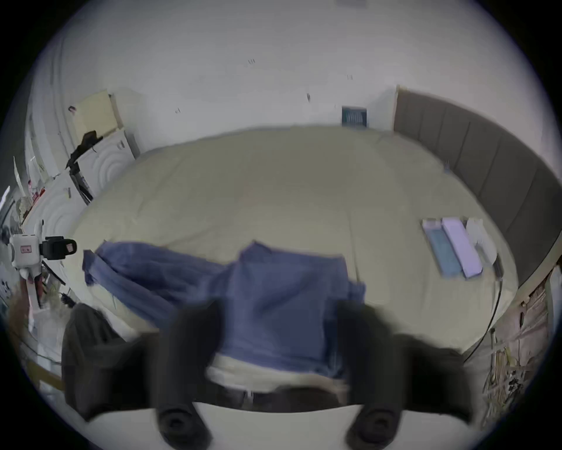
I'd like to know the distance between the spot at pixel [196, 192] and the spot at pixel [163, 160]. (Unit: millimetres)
640 millimetres
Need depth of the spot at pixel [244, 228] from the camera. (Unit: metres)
0.344 metres
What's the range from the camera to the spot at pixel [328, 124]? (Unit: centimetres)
96.2 centimetres
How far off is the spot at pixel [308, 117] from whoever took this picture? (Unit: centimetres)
94.5 centimetres
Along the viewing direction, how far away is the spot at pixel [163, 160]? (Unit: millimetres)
795 millimetres
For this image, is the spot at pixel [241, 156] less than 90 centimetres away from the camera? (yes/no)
Yes
